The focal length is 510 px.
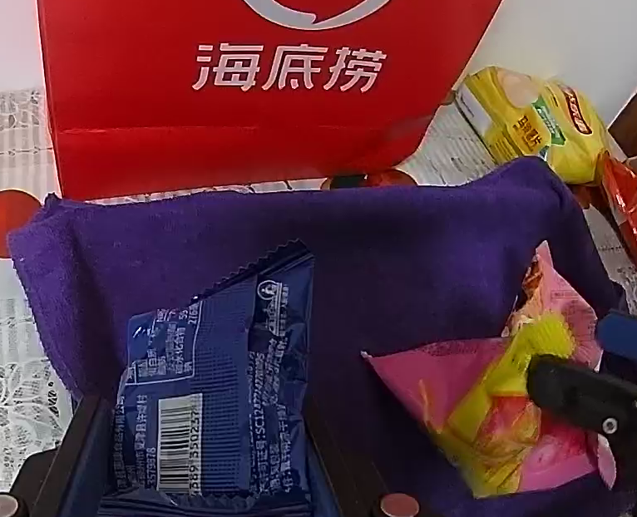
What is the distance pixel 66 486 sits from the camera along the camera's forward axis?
7.4cm

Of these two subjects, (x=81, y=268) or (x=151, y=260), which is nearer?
(x=81, y=268)

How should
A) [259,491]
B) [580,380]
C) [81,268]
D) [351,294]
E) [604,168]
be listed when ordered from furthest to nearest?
[604,168]
[351,294]
[81,268]
[580,380]
[259,491]

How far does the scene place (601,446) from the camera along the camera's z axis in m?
0.179

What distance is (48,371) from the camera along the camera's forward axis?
19.8cm

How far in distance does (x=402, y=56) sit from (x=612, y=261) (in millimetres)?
273

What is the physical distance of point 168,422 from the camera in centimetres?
10.2

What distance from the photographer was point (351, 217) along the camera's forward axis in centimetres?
27.1

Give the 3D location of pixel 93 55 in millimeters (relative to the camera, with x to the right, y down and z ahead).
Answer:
(-89, -87, 187)

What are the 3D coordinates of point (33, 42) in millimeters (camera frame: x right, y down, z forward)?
(-174, -143, 270)

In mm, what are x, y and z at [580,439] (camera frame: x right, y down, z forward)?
(113, 71, 185)

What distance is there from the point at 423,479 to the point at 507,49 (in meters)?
0.393

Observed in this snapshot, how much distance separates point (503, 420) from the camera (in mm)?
180

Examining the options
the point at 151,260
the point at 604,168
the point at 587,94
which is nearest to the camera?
the point at 151,260

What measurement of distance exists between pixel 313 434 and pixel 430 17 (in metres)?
0.211

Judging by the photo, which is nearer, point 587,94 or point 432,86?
point 432,86

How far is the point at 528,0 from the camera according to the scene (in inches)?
15.54

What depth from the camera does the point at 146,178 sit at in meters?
0.262

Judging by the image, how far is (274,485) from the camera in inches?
3.68

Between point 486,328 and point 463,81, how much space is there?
0.751ft

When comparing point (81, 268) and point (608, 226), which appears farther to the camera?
point (608, 226)

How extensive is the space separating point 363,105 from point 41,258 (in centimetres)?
18.1

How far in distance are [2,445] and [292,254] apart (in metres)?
0.153
